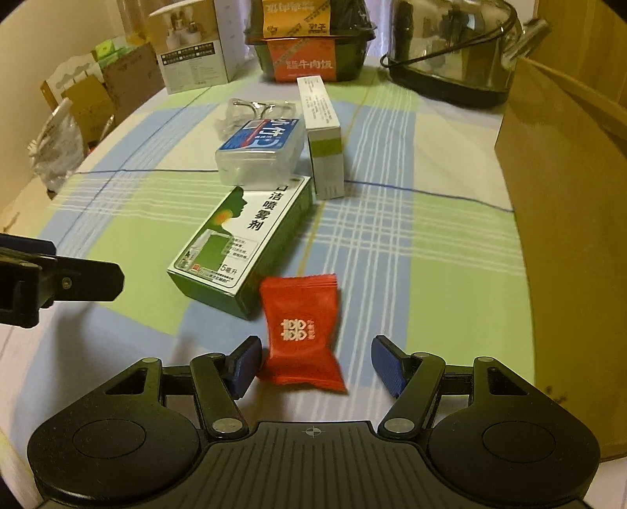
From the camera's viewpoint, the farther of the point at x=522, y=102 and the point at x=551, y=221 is the point at x=522, y=102.
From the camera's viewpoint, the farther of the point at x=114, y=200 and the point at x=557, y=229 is the point at x=114, y=200.
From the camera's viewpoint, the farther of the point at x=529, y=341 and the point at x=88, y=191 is the point at x=88, y=191.
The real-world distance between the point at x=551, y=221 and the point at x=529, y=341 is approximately 8.5cm.
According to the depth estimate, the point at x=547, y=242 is 15.5cm from the camera.
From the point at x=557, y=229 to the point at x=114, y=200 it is 41.2cm.
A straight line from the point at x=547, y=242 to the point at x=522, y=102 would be 14.7cm long.
